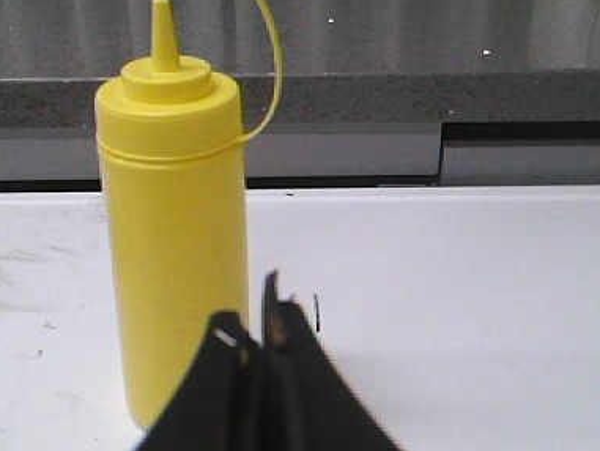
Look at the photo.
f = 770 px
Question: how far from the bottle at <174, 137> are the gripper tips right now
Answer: About 19.2 centimetres

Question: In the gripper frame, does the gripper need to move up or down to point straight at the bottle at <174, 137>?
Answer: Down

